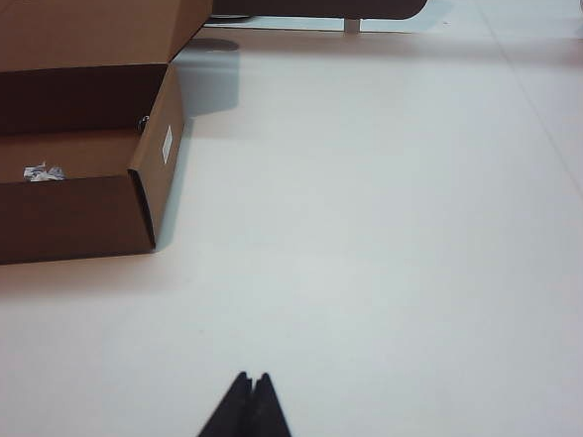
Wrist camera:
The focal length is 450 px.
Distance of pixel (180, 395) from the lens? Report lengths in millimetres. Answer: ~221 mm
Pixel (574, 15) vs pixel (38, 28): is the first one farther from the camera? True or false? Answer: true
How far would I have to move to get from pixel (324, 243) to pixel (180, 395) in a straight line? Report lengths in millimetres. Answer: ~133 mm
